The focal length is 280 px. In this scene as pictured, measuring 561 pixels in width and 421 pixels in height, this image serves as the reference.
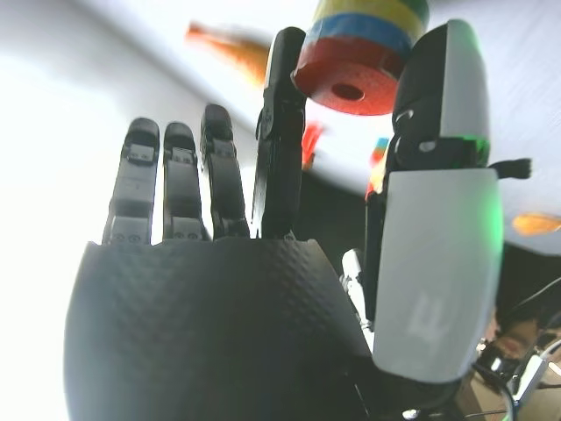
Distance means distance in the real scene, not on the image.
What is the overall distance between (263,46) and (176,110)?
224mm

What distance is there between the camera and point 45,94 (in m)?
0.259

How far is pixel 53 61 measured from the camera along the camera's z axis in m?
0.252

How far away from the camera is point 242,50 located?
7.61 inches

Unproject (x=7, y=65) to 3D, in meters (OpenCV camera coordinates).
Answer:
(-0.242, -0.135, 0.229)

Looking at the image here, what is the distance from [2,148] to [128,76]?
0.473 feet

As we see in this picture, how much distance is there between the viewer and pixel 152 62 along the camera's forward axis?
1.052ft

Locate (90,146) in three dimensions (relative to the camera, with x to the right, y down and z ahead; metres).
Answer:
(-0.221, -0.083, 0.311)

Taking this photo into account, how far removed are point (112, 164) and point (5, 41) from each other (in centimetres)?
14.6

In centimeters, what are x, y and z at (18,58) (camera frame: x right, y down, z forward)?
(-23.6, -14.3, 23.3)

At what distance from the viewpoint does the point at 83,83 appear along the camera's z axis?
27.9 cm

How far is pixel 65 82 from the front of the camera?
26.7cm

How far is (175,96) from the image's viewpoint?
36.4 centimetres

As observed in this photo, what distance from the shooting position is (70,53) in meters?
0.259

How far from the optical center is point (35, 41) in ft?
0.775
